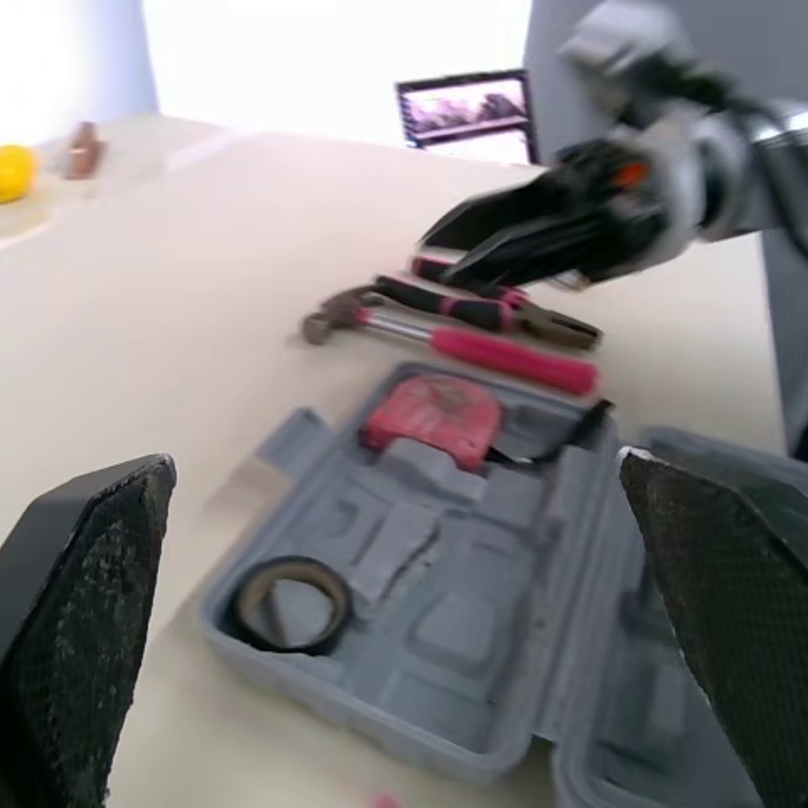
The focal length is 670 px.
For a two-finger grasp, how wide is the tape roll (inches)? about 1.7 in
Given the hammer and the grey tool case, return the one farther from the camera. the hammer
